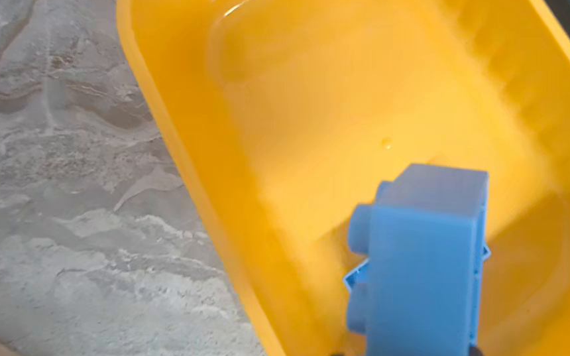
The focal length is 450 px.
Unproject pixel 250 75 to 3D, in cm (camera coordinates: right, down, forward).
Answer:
(-1.7, -5.3, 25.3)

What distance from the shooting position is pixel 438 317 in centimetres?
8.0

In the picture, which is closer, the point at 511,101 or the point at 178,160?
the point at 178,160

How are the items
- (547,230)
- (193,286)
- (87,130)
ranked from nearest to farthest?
(547,230) < (193,286) < (87,130)

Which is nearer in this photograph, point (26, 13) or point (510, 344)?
point (510, 344)

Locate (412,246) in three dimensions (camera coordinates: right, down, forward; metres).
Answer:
(0.023, 0.012, 0.080)

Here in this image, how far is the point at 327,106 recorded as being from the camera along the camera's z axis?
0.244m

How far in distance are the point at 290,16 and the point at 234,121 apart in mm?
64

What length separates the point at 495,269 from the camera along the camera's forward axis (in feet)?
0.714

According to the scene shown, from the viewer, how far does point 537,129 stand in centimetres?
20.8

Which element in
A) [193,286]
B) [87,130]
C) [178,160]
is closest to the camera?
[178,160]

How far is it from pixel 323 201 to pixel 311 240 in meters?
0.019

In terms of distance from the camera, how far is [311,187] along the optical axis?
0.240 metres

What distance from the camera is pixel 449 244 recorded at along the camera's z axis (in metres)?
0.076

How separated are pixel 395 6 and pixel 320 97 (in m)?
0.066

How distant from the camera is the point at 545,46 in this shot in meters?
0.171

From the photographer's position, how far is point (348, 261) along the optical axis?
0.762 feet

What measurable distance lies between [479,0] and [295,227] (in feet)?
0.471

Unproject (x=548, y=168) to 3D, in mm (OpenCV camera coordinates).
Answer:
(139, -3, 213)

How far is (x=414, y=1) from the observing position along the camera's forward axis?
24.0cm

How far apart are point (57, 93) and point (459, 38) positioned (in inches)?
8.69

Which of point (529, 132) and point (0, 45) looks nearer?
point (529, 132)

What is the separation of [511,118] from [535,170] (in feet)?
0.095
